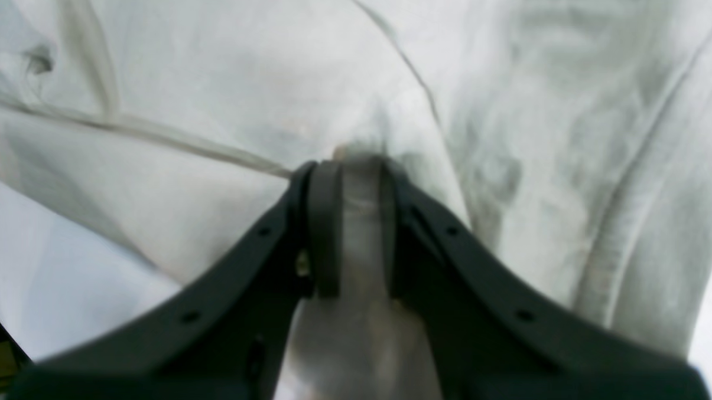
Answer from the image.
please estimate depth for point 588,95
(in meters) About 0.102 m.
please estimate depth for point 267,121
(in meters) About 0.129 m.
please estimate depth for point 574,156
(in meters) About 0.103 m.
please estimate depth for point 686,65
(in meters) About 0.092 m.
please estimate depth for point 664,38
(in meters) About 0.095 m.
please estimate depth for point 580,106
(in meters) About 0.103 m.
